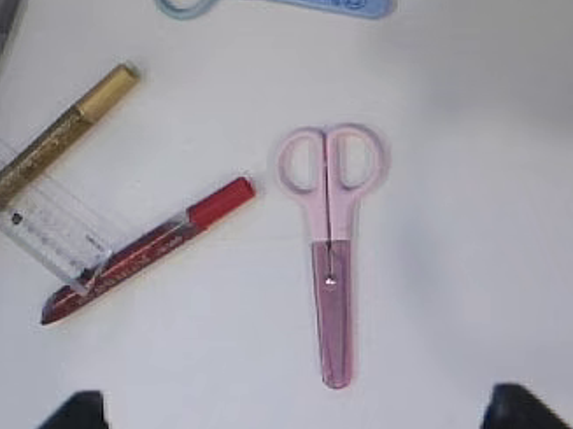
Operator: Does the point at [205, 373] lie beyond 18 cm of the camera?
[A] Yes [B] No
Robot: A
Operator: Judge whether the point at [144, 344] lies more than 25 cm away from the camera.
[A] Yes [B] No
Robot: A
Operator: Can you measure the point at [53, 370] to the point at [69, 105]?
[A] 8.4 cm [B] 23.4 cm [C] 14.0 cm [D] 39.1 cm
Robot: C
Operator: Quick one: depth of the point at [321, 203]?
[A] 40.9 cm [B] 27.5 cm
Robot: A
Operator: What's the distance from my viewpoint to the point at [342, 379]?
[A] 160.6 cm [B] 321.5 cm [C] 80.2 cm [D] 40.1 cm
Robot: D
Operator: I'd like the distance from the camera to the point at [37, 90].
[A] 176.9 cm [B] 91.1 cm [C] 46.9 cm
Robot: C
